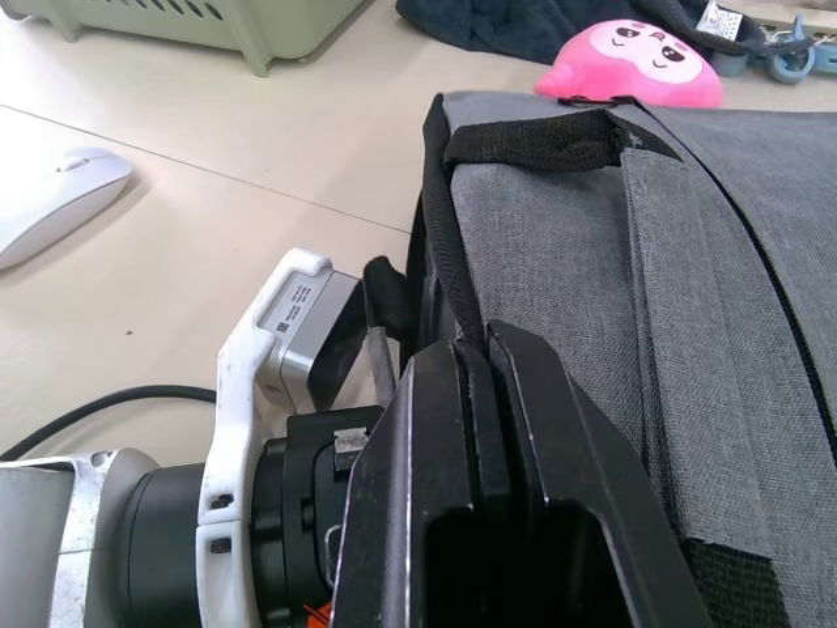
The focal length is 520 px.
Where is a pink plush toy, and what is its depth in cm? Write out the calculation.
Position in the image: (640, 59)
Edge pixels: (558, 55), (711, 68)
Span in the image = sqrt((711 - 558)^2 + (68 - 55)^2) = 154 px
True span: about 8.6 cm
Depth = focal length * true span / span in the image = 520 * 8.6 / 154 = 29.0 cm
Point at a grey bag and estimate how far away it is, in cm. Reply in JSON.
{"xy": [734, 287], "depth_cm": 11.6}
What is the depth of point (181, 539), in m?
0.111
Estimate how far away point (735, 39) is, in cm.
36.2
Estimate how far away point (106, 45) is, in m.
0.440
